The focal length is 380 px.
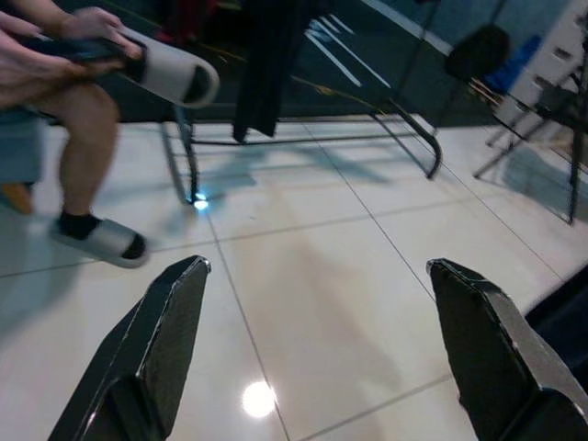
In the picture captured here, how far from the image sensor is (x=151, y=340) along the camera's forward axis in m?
0.069

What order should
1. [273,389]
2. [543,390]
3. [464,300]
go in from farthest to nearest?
1. [273,389]
2. [464,300]
3. [543,390]

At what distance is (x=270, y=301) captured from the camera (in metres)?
0.951

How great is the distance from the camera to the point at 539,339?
0.073 metres

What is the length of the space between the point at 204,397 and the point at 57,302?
398 mm

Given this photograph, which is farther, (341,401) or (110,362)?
(341,401)

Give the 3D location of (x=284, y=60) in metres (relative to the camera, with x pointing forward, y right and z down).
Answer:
(0.982, -0.034, -0.419)

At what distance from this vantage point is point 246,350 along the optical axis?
2.792ft

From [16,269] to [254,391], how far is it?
627 mm

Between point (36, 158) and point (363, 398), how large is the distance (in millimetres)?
948

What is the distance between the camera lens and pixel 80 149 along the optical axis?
78.1cm

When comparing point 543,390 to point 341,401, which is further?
point 341,401

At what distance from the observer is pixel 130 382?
0.215ft

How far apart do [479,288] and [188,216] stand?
1100mm

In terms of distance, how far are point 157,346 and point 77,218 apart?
0.962m

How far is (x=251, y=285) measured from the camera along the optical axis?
977 mm

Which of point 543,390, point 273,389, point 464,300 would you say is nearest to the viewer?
point 543,390

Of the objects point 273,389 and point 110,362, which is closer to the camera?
point 110,362

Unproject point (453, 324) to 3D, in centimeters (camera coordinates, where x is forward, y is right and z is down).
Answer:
(9.2, 3.8, 2.6)

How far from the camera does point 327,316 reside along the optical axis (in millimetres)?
956

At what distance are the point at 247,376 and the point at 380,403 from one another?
0.992 feet

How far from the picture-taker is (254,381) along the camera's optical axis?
807 mm

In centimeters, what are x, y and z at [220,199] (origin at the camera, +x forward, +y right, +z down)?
(120.5, -24.8, -6.4)
